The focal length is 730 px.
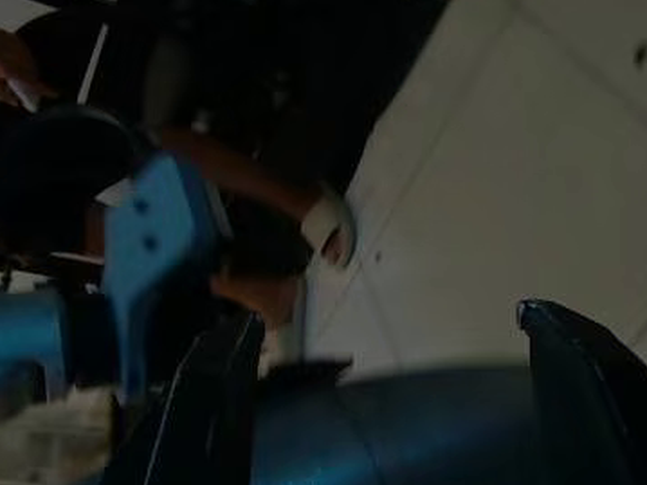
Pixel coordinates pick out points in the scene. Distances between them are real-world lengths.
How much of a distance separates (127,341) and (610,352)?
0.814 ft

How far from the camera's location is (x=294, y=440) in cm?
31.4

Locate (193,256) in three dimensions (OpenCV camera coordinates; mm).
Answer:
(-50, 5, 282)

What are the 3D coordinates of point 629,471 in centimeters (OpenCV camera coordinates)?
(3.2, 2.4, 7.6)

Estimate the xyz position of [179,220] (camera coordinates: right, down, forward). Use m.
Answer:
(-0.055, -0.008, 0.279)

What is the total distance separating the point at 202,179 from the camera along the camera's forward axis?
288 mm

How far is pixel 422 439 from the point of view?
310 millimetres

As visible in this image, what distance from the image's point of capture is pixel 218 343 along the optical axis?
0.10m

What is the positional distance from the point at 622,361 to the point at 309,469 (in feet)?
0.79

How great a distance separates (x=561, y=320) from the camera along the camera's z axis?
0.10 metres

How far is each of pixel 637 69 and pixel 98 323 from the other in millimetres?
819

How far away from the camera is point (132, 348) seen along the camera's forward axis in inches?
12.08

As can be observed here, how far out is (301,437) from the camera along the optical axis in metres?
0.31

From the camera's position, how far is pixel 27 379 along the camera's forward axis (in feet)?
1.08

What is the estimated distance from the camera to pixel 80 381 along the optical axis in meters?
0.33

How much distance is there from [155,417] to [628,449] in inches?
2.05
